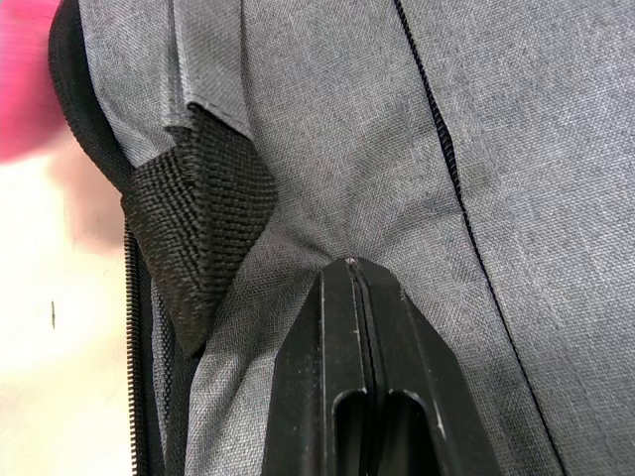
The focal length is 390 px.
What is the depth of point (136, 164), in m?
0.09
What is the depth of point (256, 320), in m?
0.09
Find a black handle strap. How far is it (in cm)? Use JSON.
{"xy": [199, 199], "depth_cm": 7.0}
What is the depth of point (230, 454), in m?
0.09
